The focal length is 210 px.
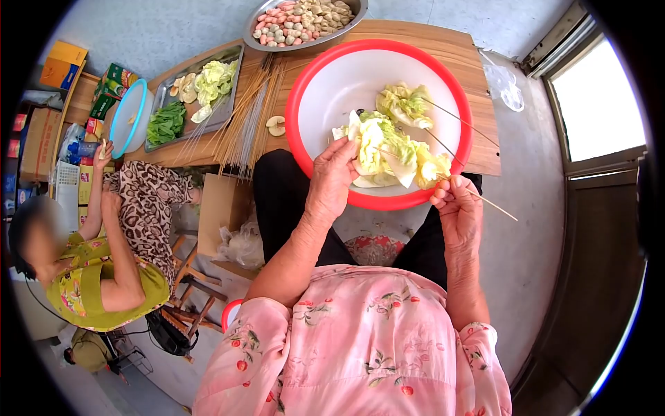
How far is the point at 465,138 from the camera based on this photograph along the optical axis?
33.1 cm

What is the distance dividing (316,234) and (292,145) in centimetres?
18.2

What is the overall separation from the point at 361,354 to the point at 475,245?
0.220 meters

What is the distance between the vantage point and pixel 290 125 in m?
0.391

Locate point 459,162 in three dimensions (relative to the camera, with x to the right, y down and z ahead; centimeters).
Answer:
(24.0, -8.0, 32.9)

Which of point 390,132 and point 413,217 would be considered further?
point 413,217

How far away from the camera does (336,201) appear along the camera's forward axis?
31.2 centimetres

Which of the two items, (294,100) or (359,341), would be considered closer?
(359,341)

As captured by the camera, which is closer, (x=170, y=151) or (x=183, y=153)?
(x=183, y=153)

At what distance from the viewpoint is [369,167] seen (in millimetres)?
322

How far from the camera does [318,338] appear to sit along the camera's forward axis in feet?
0.708

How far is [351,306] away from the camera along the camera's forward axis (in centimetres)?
27.3

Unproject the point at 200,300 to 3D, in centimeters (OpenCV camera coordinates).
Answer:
(-69.9, 51.2, 93.2)

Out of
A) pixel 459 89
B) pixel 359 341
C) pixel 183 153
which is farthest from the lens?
pixel 183 153

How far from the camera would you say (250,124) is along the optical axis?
1.744 feet

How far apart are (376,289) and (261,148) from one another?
1.429 feet

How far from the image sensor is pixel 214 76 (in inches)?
20.11

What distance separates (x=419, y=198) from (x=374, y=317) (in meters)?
0.219

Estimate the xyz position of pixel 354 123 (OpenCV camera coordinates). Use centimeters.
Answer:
(4.0, -12.6, 30.4)

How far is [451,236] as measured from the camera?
0.286m

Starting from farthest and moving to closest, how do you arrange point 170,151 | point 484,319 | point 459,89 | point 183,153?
1. point 170,151
2. point 183,153
3. point 459,89
4. point 484,319

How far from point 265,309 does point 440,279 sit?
0.346 metres

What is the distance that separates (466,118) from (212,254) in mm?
874
